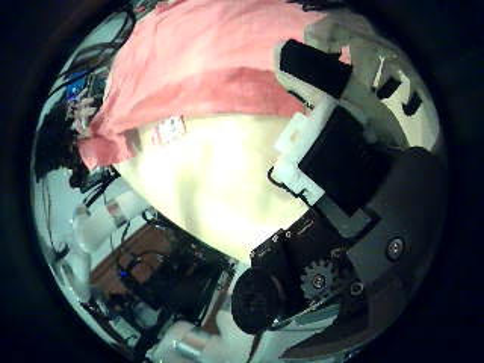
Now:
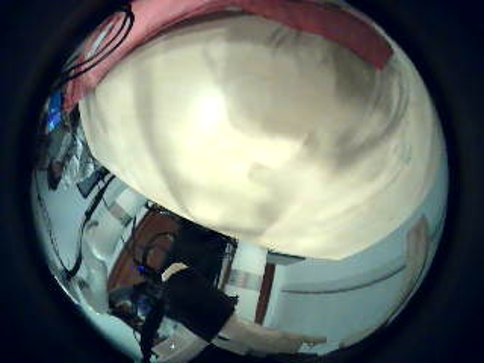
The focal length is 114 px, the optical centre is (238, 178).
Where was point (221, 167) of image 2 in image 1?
[239, 160]
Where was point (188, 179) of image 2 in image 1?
[201, 175]
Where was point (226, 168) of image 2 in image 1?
[243, 162]
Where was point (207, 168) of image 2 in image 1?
[225, 162]
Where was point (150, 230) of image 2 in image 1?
[140, 247]
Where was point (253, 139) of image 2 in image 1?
[271, 133]
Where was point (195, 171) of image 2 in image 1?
[212, 166]
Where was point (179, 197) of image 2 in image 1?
[185, 199]
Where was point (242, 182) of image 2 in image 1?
[257, 177]
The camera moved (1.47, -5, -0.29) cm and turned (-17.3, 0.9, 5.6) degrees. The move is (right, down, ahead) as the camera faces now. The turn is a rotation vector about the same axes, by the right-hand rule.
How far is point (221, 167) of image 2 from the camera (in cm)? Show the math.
Same point in image 1: (239, 160)
Lens distortion: small
With the camera's turn undone = (239, 160) rotated by (17.3, -0.9, -5.6) degrees = (233, 122)
Disparity in y = 122 - 167 = -45 px
Pixels from centre = 122 - 178 = -56 px
Depth = (focal length * move down - pixels from centre * move ahead) / disparity = (114 * (-5) - (-56) * (-0.29)) / (-45) = (-570 - 16.24) / (-45) = -586.24 / (-45) = 13.0 cm
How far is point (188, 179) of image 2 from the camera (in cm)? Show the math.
Same point in image 1: (201, 175)
Lens distortion: small
With the camera's turn undone = (201, 175) rotated by (17.3, -0.9, -5.6) degrees = (195, 143)
Disparity in y = 143 - 179 = -36 px
Pixels from centre = 143 - 178 = -35 px
Depth = (focal length * move down - pixels from centre * move ahead) / disparity = (114 * (-5) - (-35) * (-0.29)) / (-36) = (-570 - 10.15) / (-36) = -580.15 / (-36) = 16.1 cm
